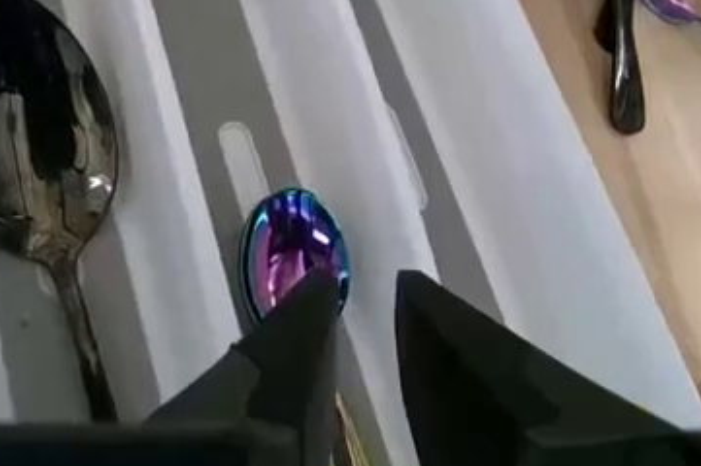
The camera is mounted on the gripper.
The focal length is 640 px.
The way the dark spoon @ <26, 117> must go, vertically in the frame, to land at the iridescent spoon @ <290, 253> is down.
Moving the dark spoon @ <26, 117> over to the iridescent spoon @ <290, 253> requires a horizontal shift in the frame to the right.
